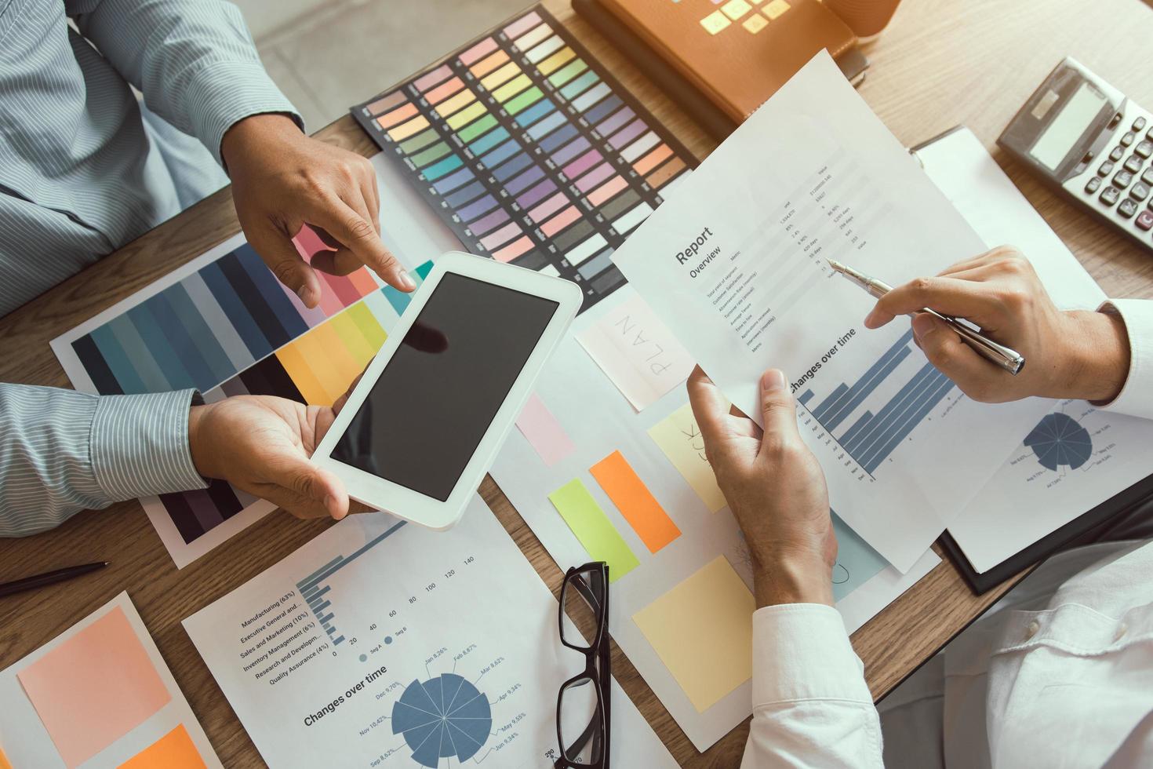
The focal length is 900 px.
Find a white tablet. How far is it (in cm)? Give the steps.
Location: (446, 388)
Edges: (365, 503), (529, 270)
Span in pixels = sqrt((529 - 365)**2 + (503 - 270)**2) = 285 px
Actual span ~ 17.6 cm
Depth = focal length * actual span / span in pixels = 900 * 17.6 / 285 = 55.6 cm
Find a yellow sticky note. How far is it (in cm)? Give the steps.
Location: (703, 632)
Edges: (703, 569), (703, 712)
Span in pixels = 712 - 569 = 143 px
Actual span ~ 9.0 cm
Depth = focal length * actual span / span in pixels = 900 * 9.0 / 143 = 56.6 cm
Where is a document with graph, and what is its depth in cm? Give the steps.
Location: (817, 316)
Edges: (741, 125), (939, 534)
Span in pixels = sqrt((939 - 741)**2 + (534 - 125)**2) = 454 px
Actual span ~ 29.9 cm
Depth = focal length * actual span / span in pixels = 900 * 29.9 / 454 = 59.3 cm
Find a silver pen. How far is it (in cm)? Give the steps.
Location: (961, 329)
Edges: (829, 260), (1023, 366)
Span in pixels = sqrt((1023 - 829)**2 + (366 - 260)**2) = 221 px
Actual span ~ 13.7 cm
Depth = focal length * actual span / span in pixels = 900 * 13.7 / 221 = 55.8 cm
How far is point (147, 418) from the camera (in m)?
0.584
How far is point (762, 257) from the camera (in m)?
0.593
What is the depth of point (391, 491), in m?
0.537
